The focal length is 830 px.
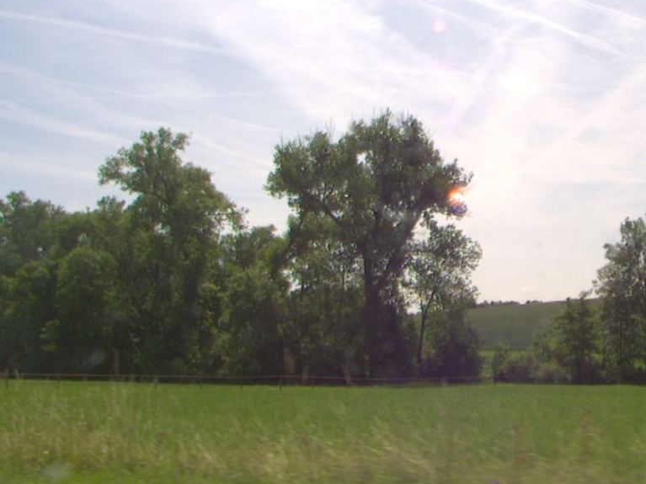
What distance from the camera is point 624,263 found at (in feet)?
245

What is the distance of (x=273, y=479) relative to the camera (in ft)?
25.6

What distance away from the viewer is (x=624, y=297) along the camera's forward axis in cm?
7520

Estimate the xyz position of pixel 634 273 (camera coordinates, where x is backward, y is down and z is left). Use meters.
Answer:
(-75.62, 2.68, -29.73)

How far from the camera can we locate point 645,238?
74.7 m

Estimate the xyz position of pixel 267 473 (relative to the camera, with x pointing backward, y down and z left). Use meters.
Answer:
(-7.97, 2.14, 0.53)

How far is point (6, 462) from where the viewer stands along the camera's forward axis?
929 centimetres

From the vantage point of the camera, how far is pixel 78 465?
28.9 feet

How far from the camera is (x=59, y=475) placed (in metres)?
8.38

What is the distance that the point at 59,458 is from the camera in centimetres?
908

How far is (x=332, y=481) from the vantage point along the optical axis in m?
7.53
